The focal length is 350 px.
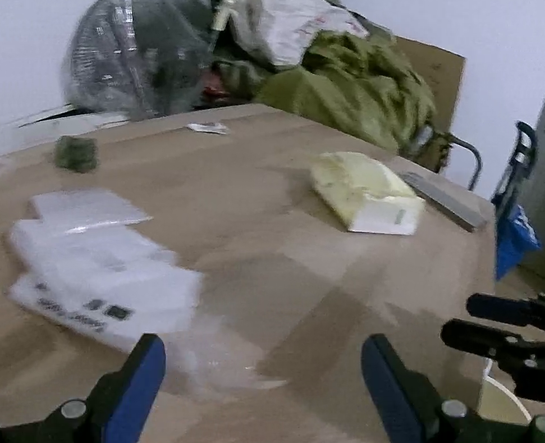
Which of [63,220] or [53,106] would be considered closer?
[63,220]

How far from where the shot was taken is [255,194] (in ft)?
1.281

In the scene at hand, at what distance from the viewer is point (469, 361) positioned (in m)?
0.230

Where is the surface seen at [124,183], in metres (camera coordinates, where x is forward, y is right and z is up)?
(0.353, -0.162, 0.043)

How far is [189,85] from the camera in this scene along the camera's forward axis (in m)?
0.722

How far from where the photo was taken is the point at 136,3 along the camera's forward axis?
0.616m

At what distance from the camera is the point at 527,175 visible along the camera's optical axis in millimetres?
1015

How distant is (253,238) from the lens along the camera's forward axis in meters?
0.314

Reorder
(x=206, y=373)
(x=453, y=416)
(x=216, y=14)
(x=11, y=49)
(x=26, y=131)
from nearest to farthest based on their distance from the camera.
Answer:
(x=453, y=416), (x=206, y=373), (x=11, y=49), (x=26, y=131), (x=216, y=14)

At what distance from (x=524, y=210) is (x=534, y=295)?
61.0 centimetres

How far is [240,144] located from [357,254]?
0.285 meters

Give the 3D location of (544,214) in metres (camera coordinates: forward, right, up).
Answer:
(1.944, 1.993, 0.096)

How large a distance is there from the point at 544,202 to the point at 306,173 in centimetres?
239.1

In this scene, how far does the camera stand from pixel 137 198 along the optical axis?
33.2cm

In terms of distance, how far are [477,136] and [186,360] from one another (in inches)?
81.86

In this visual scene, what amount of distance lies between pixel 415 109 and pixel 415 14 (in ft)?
4.153

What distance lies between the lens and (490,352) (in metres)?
0.162

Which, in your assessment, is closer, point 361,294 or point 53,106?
point 361,294

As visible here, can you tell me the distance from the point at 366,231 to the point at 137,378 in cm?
31.1

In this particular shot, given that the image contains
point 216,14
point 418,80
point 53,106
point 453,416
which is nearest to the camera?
point 453,416

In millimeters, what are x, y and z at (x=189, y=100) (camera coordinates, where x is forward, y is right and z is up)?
(771, -193, 290)

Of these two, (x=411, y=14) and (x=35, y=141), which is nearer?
(x=35, y=141)

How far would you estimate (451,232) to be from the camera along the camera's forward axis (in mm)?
428
